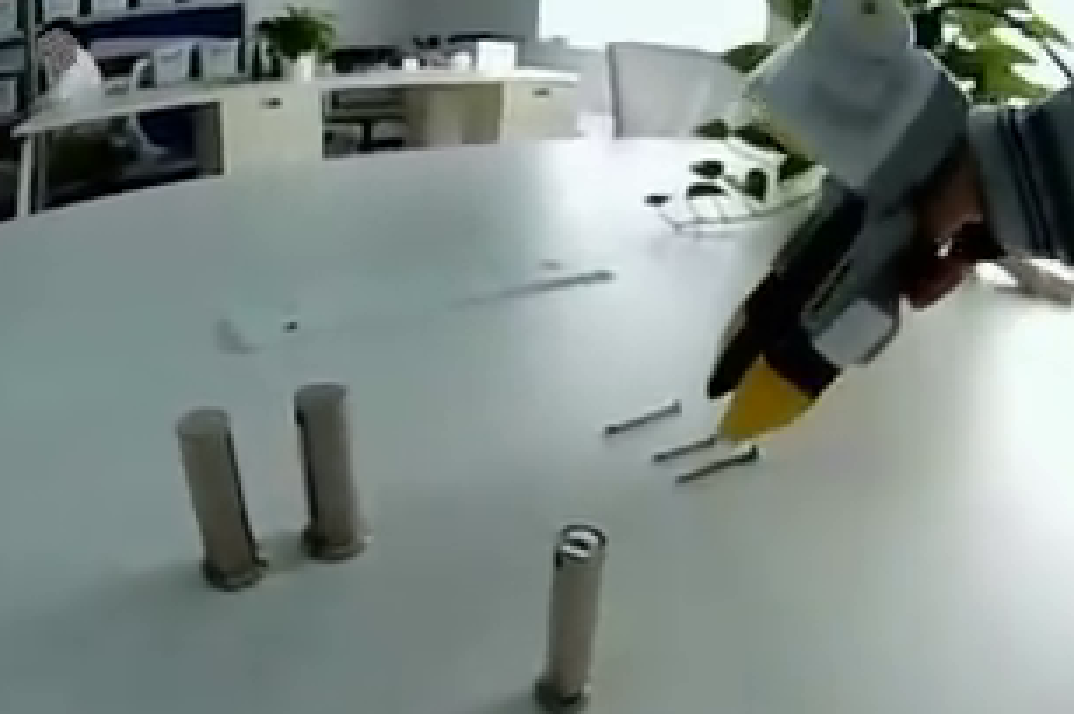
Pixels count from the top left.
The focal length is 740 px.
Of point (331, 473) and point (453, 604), point (453, 604) is lower.
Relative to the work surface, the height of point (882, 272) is 4.5 inches.
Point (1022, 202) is 6.1 inches above the work surface.
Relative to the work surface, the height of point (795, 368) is 2.5 inches.
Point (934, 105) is 7.2 inches above the work surface.
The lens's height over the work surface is 7.3 inches.
